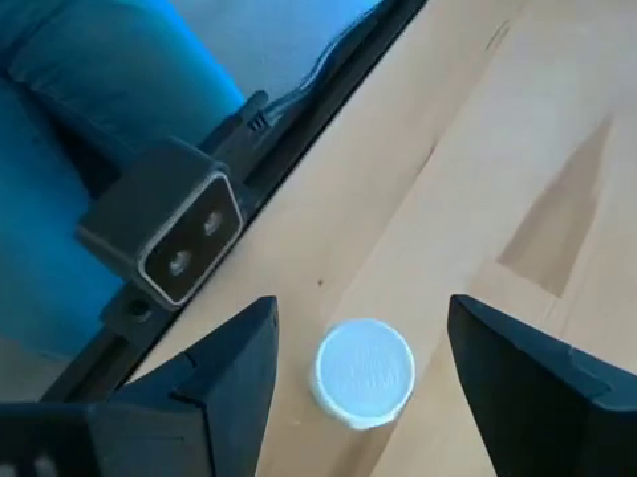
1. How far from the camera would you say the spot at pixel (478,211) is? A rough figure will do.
The depth of the spot at pixel (478,211) is 198 mm.
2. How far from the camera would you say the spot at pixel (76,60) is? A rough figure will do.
The depth of the spot at pixel (76,60) is 436 mm.
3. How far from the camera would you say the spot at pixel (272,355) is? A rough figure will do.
The depth of the spot at pixel (272,355) is 94 mm.
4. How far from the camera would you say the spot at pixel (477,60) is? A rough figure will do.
The depth of the spot at pixel (477,60) is 236 mm.
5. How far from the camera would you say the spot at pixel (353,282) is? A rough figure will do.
The depth of the spot at pixel (353,282) is 181 mm.
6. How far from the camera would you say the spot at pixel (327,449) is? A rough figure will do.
The depth of the spot at pixel (327,449) is 156 mm.
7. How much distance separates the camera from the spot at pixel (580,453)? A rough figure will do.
Along the camera's viewing axis, the spot at pixel (580,453) is 60 mm out.
